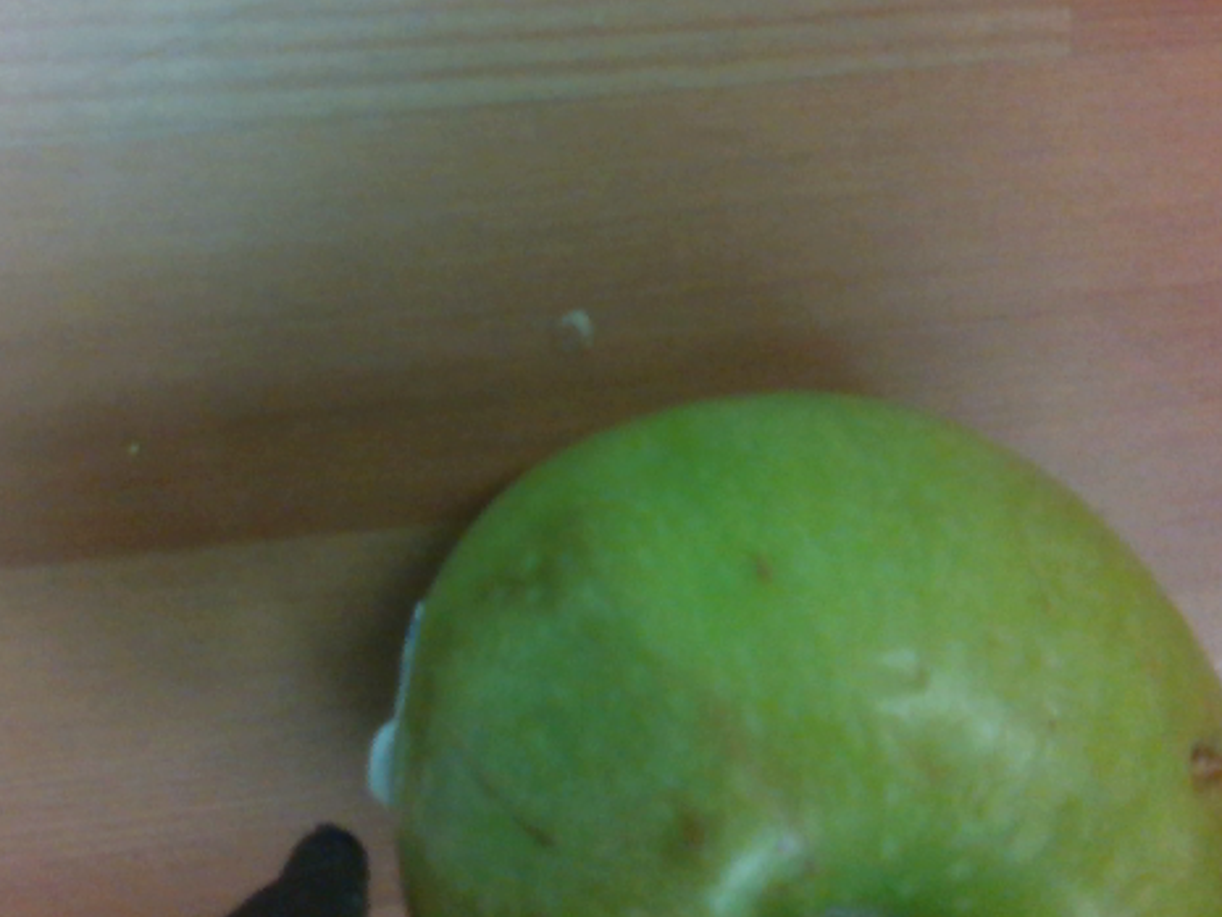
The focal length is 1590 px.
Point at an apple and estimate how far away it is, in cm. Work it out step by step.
Pixel: (773, 660)
Endpoints: (408, 659), (1204, 659)
Size in the image = 1204 − 408 = 796 px
True size ≈ 6.0 cm
Depth = focal length × true size / size in the image = 1590 × 6.0 / 796 = 12.0 cm
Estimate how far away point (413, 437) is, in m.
0.166
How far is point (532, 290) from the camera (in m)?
0.164
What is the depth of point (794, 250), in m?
0.166
